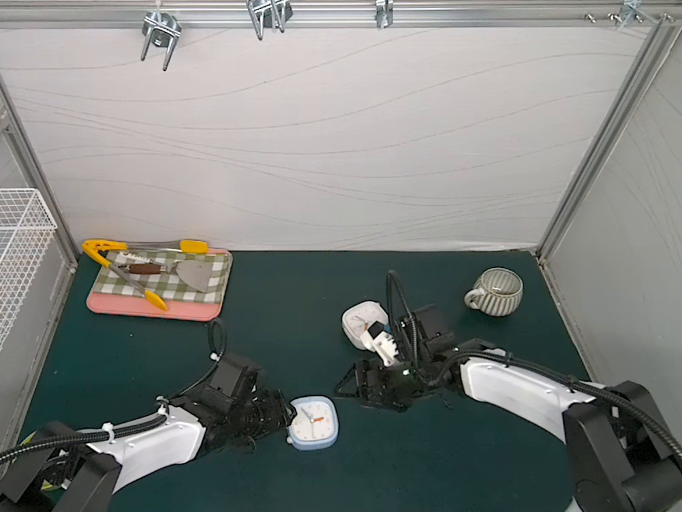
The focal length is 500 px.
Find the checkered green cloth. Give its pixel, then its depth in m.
(219, 288), 1.148 m
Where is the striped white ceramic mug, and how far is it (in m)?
(499, 289), 1.149 m
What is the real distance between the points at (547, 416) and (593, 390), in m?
0.055
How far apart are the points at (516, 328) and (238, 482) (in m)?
0.686
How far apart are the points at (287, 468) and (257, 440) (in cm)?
12.8
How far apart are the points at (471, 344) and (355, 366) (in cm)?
19.2
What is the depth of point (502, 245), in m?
1.280
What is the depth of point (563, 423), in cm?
50.0
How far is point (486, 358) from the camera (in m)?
0.647
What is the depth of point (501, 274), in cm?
112.1
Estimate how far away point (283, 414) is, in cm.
82.9
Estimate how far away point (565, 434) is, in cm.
50.2
